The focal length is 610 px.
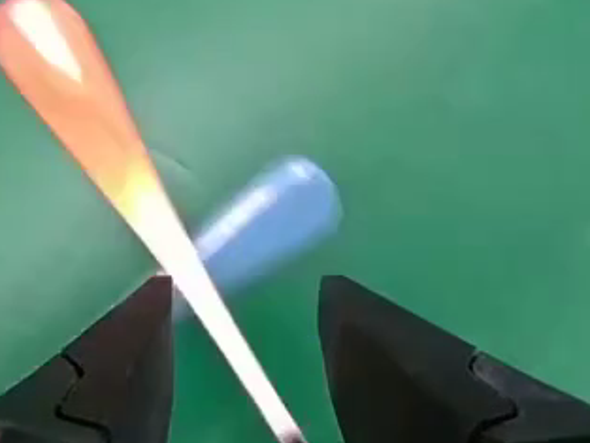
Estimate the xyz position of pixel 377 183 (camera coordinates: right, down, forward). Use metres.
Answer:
(0.018, -0.009, 0.147)

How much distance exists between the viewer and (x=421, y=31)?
153 mm

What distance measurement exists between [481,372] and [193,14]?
0.105 meters

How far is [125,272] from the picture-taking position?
13.4cm

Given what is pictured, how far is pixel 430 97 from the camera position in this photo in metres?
0.152

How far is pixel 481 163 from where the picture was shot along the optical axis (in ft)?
0.501

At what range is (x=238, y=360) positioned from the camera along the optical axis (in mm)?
133

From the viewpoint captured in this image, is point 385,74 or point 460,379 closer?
point 460,379

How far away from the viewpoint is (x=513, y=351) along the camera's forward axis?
15.0 cm

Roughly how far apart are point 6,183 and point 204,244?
47 mm

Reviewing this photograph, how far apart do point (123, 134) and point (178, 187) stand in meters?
0.017

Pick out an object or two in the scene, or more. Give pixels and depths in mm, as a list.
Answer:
- blue handle (266, 215): 141 mm
- orange-handled utensil (78, 98): 132 mm

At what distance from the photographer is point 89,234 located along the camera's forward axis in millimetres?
133

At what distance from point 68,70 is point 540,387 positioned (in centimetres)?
11.1

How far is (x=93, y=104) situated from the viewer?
0.133 m

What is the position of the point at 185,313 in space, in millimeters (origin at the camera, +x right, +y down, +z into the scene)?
(-24, 20, 133)

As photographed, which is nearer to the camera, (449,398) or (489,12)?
(449,398)

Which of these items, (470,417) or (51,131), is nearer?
(470,417)
